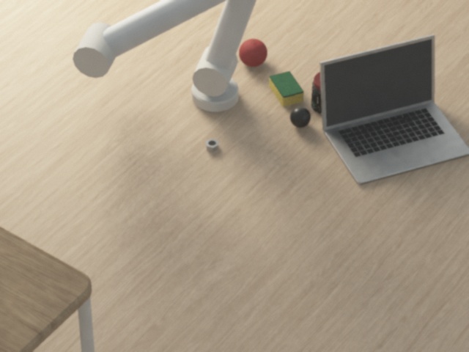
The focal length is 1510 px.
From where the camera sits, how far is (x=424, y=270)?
12.142ft

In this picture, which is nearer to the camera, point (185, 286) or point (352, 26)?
point (185, 286)

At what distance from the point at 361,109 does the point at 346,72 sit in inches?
5.16

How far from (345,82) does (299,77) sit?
25.7 cm

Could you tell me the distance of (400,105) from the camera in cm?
411.1

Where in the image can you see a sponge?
(286, 89)

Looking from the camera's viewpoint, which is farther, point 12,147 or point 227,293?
point 12,147

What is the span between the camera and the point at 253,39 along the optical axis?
4.22 meters

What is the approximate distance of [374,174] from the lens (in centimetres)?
393.3

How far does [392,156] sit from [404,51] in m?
0.29

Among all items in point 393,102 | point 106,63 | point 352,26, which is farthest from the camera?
point 352,26

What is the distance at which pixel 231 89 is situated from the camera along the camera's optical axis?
4.14 metres

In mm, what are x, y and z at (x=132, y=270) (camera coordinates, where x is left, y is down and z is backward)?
(249, 231, -3687)

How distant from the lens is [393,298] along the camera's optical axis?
363.1 centimetres

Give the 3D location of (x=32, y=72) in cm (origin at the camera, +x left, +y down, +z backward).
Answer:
(56.6, -29.1, -423.9)

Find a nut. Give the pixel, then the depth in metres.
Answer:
(212, 143), 4.020 metres

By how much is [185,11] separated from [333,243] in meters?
0.69

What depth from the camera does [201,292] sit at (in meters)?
3.64

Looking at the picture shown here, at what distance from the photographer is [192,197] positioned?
3.88 m
